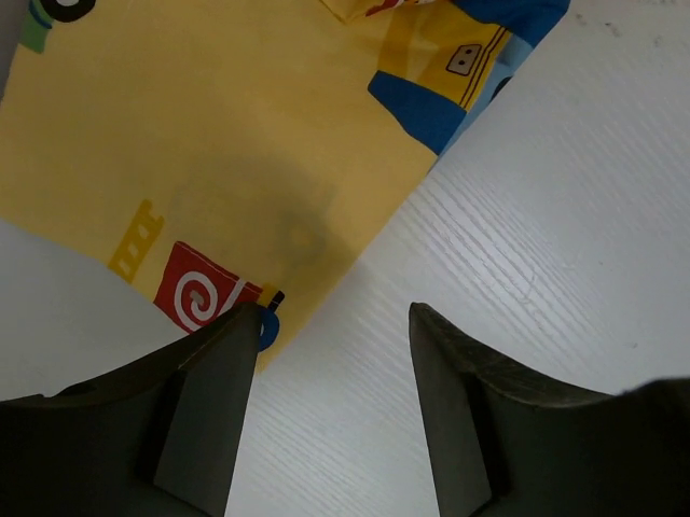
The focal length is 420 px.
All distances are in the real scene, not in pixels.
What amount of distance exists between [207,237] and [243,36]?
0.240ft

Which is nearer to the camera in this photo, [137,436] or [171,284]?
[137,436]

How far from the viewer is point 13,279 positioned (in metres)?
0.17

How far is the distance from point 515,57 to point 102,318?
195mm

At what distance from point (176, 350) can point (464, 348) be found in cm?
6.8

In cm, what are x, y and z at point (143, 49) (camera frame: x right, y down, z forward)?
(-7.1, -7.5, 14.4)

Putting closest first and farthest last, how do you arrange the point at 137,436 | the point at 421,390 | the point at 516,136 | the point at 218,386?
1. the point at 137,436
2. the point at 218,386
3. the point at 421,390
4. the point at 516,136

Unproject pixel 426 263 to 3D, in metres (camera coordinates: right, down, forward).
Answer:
(0.034, -0.001, 0.186)

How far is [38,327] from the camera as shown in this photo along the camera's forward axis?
17.6cm

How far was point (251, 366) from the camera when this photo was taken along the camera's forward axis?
0.456 ft

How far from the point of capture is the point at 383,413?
199 millimetres

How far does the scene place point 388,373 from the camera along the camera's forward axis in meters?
0.20

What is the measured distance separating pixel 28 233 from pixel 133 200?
0.163 ft

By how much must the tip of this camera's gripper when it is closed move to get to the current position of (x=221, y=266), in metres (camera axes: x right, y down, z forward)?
(-0.040, -0.015, 0.002)

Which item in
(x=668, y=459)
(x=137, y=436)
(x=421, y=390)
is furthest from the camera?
(x=421, y=390)

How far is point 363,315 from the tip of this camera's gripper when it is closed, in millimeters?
41

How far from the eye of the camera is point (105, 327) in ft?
0.58

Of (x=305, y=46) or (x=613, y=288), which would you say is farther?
(x=613, y=288)

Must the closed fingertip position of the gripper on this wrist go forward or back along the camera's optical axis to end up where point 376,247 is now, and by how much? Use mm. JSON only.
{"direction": "forward", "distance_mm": 33}

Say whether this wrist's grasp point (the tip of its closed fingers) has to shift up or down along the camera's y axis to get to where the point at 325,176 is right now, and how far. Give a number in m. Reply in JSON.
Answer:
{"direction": "up", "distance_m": 0.048}

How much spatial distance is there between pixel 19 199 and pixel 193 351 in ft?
0.39

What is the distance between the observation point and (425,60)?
0.16 meters

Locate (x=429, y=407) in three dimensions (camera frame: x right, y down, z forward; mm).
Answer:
(22, 39, 115)

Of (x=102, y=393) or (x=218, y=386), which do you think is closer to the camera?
(x=102, y=393)

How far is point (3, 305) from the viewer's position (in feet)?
0.57

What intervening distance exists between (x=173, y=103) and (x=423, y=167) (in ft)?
0.30

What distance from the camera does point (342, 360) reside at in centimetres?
19.1
